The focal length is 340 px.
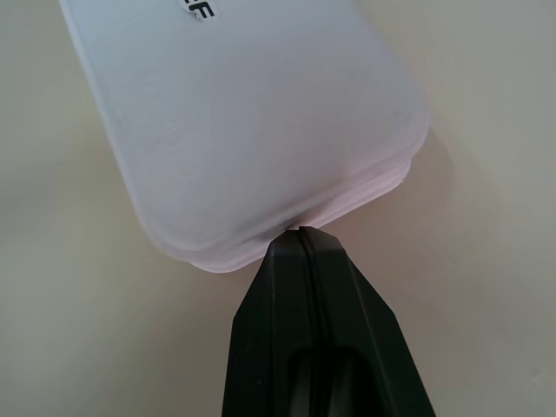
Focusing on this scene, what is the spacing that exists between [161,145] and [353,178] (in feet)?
0.166

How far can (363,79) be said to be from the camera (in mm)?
94

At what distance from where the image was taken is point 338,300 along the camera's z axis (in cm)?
6.3

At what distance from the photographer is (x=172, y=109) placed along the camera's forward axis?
0.094 meters

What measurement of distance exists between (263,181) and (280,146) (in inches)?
0.41

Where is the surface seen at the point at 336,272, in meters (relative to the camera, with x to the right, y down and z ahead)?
(0.013, 0.013, 0.069)

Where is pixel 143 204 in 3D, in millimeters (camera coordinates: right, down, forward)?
(-33, -1, 86)

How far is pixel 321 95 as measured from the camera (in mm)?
92

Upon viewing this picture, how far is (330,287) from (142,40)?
92 millimetres

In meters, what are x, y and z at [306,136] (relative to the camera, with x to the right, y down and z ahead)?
(0.008, -0.018, 0.088)

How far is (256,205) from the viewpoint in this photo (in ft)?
0.273

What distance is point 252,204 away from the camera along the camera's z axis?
83mm

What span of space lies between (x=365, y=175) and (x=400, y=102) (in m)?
0.024

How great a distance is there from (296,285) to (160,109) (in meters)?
0.062

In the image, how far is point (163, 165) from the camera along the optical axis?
0.288 feet

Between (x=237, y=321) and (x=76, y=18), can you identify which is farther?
(x=76, y=18)

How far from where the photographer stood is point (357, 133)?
3.47 inches

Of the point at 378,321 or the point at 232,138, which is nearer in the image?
the point at 378,321

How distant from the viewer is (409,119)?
9.0 cm

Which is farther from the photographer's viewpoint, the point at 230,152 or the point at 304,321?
the point at 230,152
